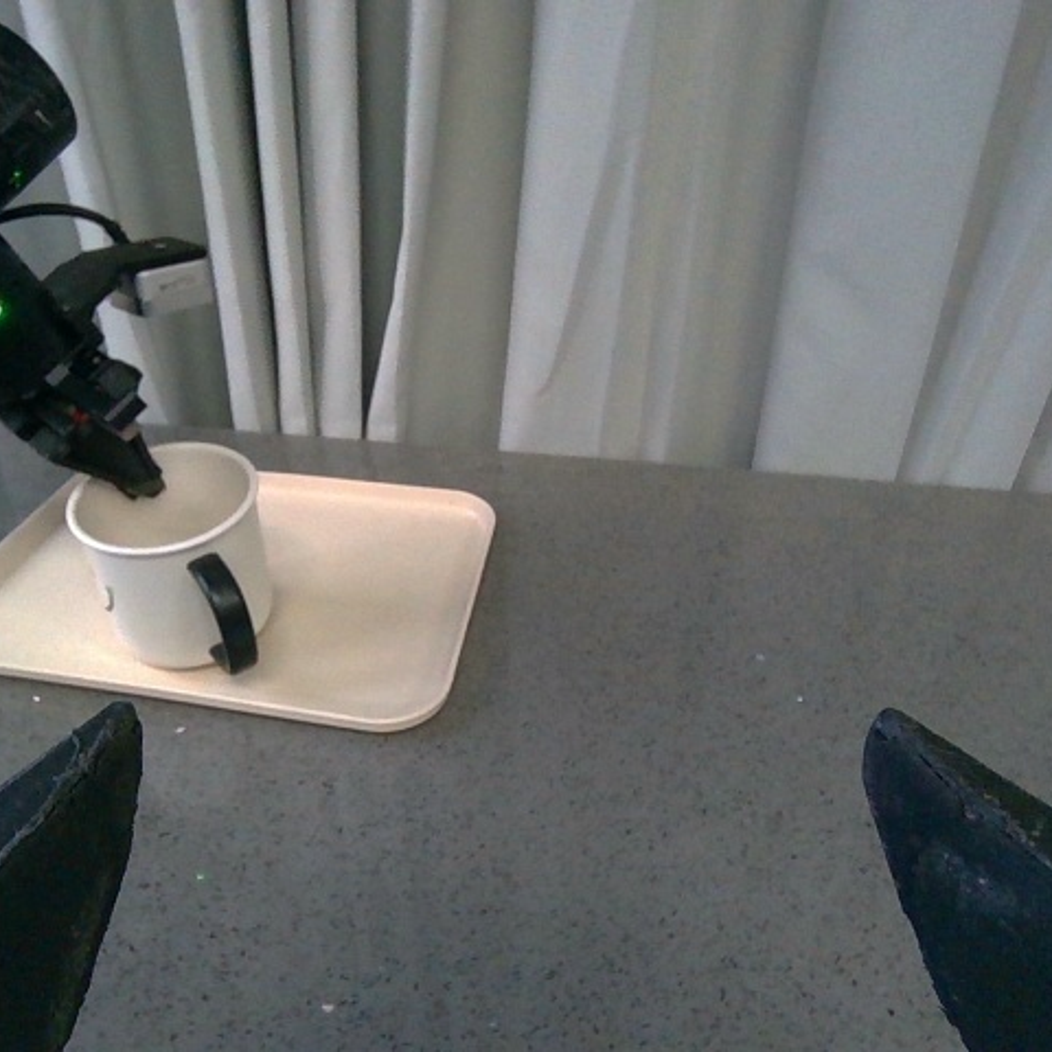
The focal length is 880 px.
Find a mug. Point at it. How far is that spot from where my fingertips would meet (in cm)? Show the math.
Where the fingertips would meet: at (501, 732), depth ~ 10.0 cm
Mug: at (176, 557), depth ~ 41.4 cm
Forward = object depth - fingertip depth = 41.4 - 10.0 = 31.4 cm
Right of the fingertips ~ -12.9 cm
Down from the fingertips ~ -1.2 cm
Total distance = sqrt(forward**2 + right**2 + down**2) = sqrt(31.4**2 + (-12.9)**2 + (-1.2)**2) = 34.0 cm
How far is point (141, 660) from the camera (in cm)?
47.7
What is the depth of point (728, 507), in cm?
61.6
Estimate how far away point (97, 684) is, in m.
0.455
